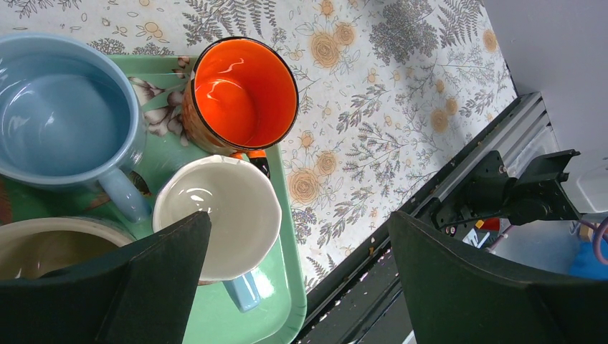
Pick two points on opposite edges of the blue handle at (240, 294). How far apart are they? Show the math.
Physical span ≈ 1.8 cm
Endpoints: (232, 298), (256, 288)
Span in the image = √((256 - 232)² + (298 - 288)²) = 26 px
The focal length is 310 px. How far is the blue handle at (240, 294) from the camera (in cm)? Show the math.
Depth = focal length × physical span / span in the image = 310 × 1.8 / 26 = 21.5 cm
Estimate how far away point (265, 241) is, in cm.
21.8
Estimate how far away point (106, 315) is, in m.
0.071
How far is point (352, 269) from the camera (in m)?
0.395
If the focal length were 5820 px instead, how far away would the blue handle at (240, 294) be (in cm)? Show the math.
Depth = focal length × physical span / span in the image = 5820 × 1.8 / 26 = 402.9 cm
